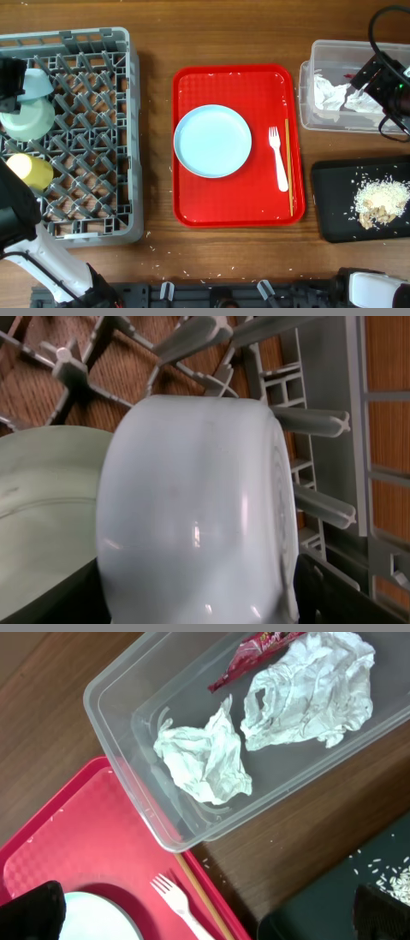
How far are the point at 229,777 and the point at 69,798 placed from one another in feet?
0.75

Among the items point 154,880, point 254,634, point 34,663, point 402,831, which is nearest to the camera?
point 402,831

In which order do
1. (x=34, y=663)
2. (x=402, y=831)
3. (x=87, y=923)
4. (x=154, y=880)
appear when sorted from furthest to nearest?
(x=34, y=663)
(x=87, y=923)
(x=154, y=880)
(x=402, y=831)

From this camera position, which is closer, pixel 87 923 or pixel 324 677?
pixel 324 677

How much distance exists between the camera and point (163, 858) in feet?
1.21

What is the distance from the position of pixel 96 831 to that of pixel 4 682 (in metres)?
0.28

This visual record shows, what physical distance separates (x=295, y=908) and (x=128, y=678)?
0.958ft

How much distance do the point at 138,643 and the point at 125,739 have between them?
9.1cm

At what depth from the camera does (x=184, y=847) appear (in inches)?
10.23

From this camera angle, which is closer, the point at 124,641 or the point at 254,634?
the point at 254,634

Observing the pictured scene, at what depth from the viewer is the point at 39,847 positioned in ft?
1.41

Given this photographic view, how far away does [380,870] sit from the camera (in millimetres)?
295

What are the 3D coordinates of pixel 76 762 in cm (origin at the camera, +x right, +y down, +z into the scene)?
(-17.8, -3.2, 41.6)

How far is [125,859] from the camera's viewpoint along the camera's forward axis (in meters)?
0.39

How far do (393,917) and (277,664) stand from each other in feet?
0.95

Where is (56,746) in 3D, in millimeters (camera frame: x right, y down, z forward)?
(-211, -55, 427)

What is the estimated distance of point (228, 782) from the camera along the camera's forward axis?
330 millimetres

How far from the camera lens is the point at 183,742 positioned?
0.34 metres

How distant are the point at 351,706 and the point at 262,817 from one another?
14.5 cm

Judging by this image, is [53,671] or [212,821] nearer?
[212,821]

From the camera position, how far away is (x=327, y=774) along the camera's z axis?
0.31 meters

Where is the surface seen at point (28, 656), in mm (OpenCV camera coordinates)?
(-265, -194, 448)

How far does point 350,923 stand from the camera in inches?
11.85
